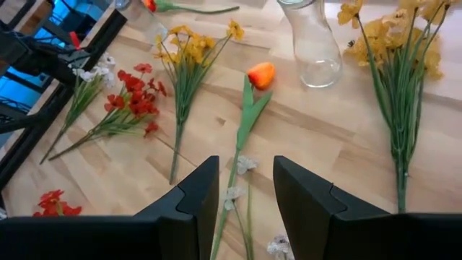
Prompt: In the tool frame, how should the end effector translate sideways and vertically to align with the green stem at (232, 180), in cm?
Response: Left by 0.8 centimeters / down by 12.8 centimeters

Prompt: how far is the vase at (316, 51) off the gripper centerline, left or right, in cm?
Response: Right by 9.4 centimeters

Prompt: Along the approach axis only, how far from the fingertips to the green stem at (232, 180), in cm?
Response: Approx. 18.5 centimeters

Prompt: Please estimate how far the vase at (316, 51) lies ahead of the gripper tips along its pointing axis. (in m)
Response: Approx. 0.201 meters

